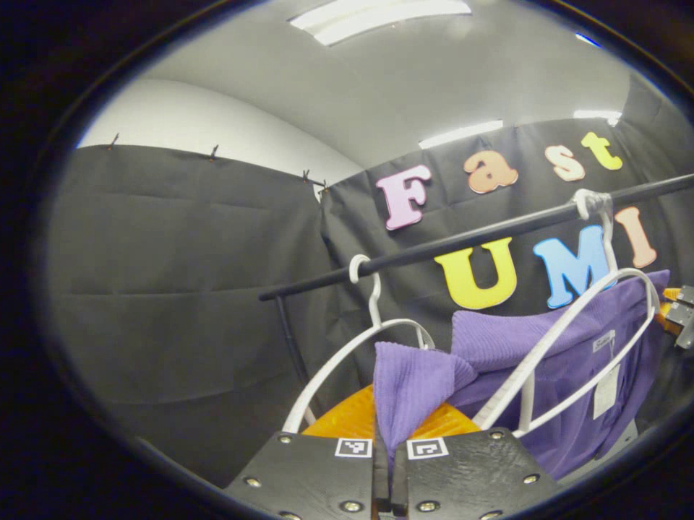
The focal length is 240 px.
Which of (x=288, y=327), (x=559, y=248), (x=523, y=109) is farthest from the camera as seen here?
(x=523, y=109)

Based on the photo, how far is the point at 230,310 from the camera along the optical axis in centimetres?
77.5

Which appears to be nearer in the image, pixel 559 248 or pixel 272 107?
pixel 559 248

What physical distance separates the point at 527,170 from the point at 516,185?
0.10m

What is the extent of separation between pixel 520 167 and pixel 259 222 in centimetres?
121.5

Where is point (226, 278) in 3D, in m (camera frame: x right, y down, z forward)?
(-0.473, 0.078, 0.814)

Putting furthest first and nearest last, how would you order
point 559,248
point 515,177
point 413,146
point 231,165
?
point 413,146 > point 231,165 > point 515,177 > point 559,248

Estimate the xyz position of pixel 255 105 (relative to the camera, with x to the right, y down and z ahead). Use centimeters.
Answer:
(-100.3, -172.3, 168.0)

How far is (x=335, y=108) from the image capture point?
189.7 cm

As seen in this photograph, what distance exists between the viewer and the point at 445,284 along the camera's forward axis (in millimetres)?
861

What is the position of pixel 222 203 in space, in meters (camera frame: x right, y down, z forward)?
(-0.573, -0.285, 0.910)

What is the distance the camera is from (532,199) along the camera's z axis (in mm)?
670

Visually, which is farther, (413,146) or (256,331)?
(413,146)

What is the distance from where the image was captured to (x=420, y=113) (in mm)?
1944

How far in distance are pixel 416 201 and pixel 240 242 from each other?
0.82 meters

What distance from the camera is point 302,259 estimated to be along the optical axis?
3.710 feet

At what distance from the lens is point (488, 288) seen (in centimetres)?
75.7

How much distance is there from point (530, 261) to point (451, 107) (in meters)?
2.21

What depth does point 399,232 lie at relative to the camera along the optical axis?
1060 millimetres

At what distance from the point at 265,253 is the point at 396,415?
100.2cm

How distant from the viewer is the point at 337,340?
1.05m

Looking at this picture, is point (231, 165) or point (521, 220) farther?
point (231, 165)

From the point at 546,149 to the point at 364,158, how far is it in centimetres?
252.6
